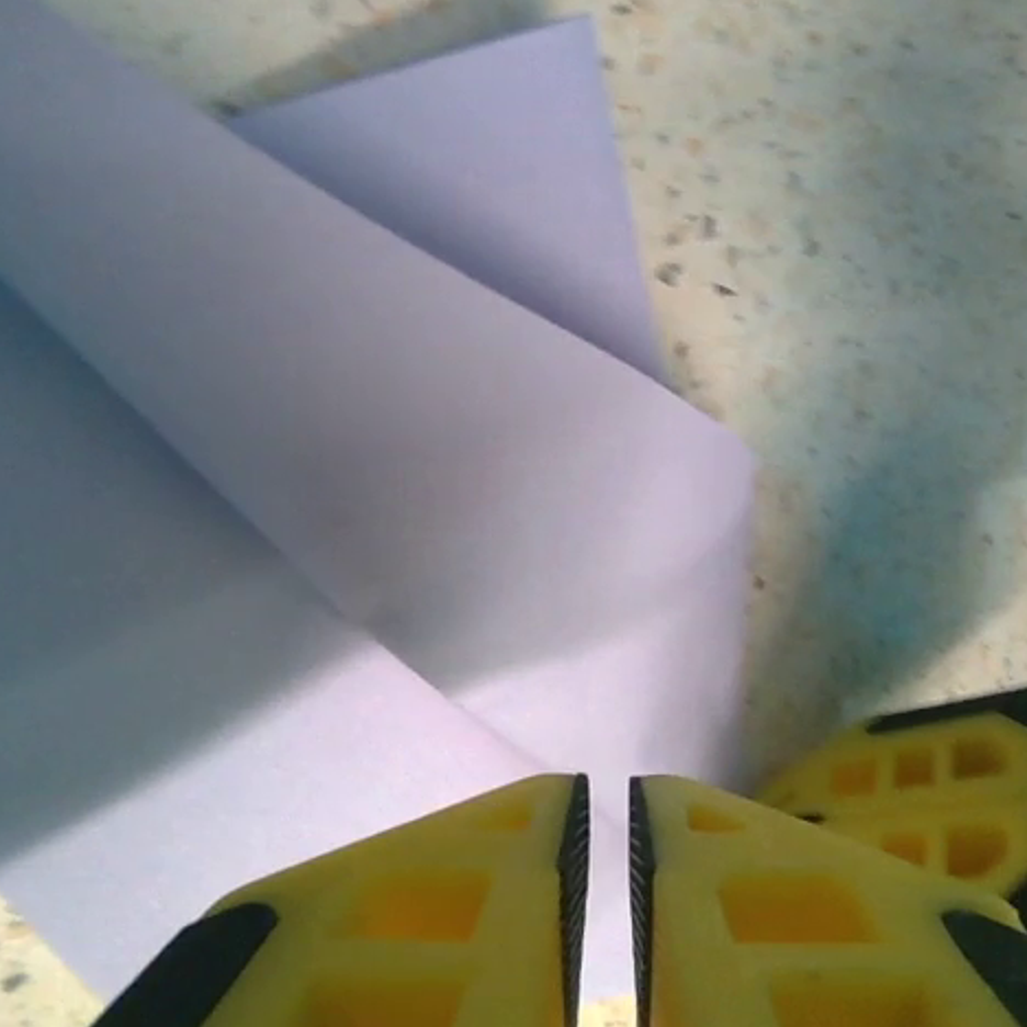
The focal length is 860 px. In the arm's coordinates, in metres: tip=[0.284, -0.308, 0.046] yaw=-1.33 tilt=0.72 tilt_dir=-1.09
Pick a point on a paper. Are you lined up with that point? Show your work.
Paper: at (492, 492)
Going straight down, the gripper lands at: (448, 691)
Error right in the image ≈ 0.009 m
Error up in the image ≈ 0.028 m
Image right, in the arm's axes = (cos(yaw), sin(yaw)) = (cos(-1.33), sin(-1.33)) = (0.238, -0.971)
Image up, in the arm's axes = (-sin(yaw), cos(yaw)) = (0.971, 0.238)
Move = error right × image right + error up × image up = 0.009 × (0.238, -0.971) + 0.028 × (0.971, 0.238) = (0.029, -0.002) m
Goal = tip + move = (0.284, -0.308) + (0.029, -0.002) = (0.313, -0.310) m
Length of the move = √(0.029² + (-0.002)²) = 0.029 m
Lined up (within 0.02 m)? 0.029 ≥ 0.02, so no
